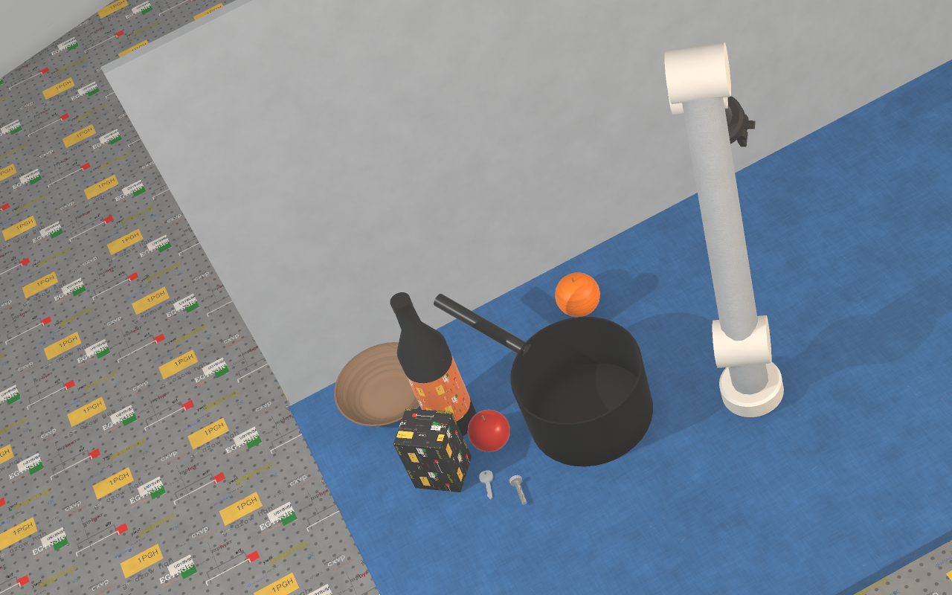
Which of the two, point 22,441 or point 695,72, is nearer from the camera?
point 695,72

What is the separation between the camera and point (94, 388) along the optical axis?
156.28 inches

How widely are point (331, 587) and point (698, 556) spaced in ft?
4.143

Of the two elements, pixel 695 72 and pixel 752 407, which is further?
pixel 752 407

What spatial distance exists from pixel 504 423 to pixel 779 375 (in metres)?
0.419

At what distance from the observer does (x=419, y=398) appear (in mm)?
2542

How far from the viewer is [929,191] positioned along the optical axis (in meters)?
2.685

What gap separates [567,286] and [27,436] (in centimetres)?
177.7

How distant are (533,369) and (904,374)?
55.5 cm

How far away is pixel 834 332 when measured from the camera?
255.5cm

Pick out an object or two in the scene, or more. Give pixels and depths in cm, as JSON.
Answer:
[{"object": "key", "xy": [487, 480], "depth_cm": 253.6}, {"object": "bottle", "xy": [430, 365], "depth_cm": 246.8}]

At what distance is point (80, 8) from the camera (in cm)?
489.4

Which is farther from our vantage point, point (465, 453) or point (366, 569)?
point (366, 569)

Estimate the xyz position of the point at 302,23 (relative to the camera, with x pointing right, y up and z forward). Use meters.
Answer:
(-0.280, 0.442, 2.697)

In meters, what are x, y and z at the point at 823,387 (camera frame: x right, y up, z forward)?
(0.519, -0.135, 2.496)

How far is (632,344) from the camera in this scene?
2.514m

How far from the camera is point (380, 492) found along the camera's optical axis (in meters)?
2.576

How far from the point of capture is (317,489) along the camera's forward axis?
11.864 ft
